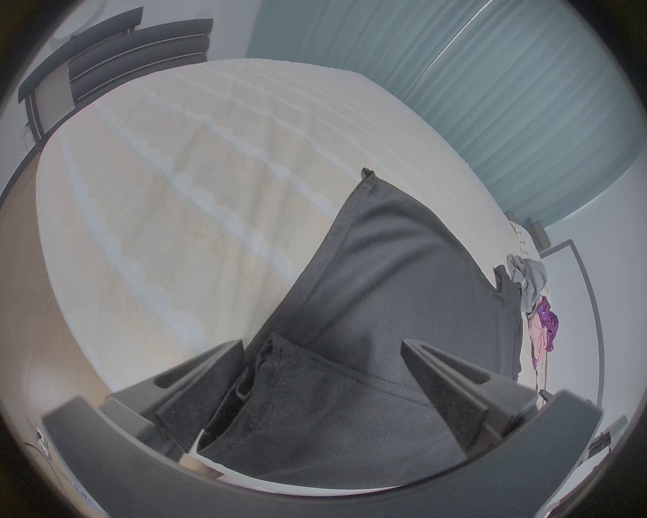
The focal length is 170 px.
**How much larger is the depth of pixel (229, 125) than that of pixel (168, 271)? Answer in metres.**
0.067 meters.

**Which is closer to where the photo was taken from, pixel (267, 311) or pixel (425, 187)?**
Pixel (267, 311).

**Tell me the distance from the viewpoint to pixel (341, 318). Answer in metres.**
0.131 meters.

**Out of pixel (266, 354) and pixel (419, 168), which one is the farther away?**
Pixel (419, 168).

